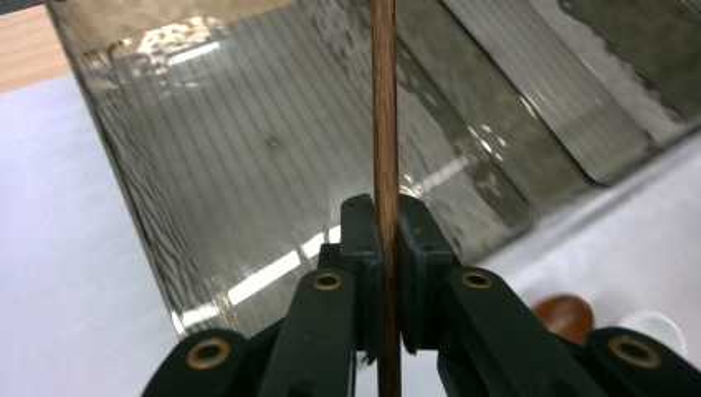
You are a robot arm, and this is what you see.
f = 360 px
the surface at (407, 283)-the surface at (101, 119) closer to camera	surface at (407, 283)
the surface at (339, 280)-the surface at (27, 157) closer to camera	surface at (339, 280)
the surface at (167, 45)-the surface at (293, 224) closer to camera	surface at (293, 224)
